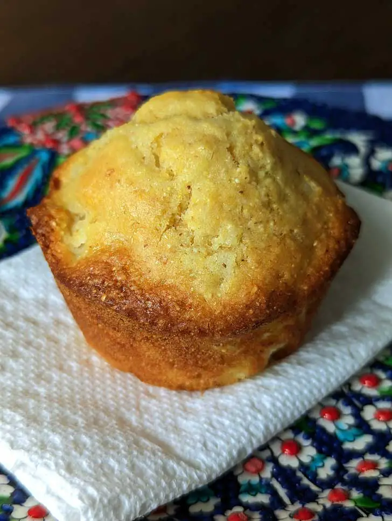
What's the length of the vector from the spot at (63, 222) to the cornbread muffin at (193, 241)?
About 3.3 centimeters.
What distance separates the cornbread muffin at (193, 241) from the camera?
About 19.9 centimeters.
Estimate the true distance between the spot at (249, 356) and the spot at (99, 443).
About 4.0 centimeters.
Could you estimate how far the spot at (249, 356) is from the camera?
About 20.6 centimeters.
How far off is the spot at (257, 359) from whoever took this picture?
About 20.7 centimeters.
What's the z-distance of the spot at (63, 222) from the camera?
About 21.1 centimeters.
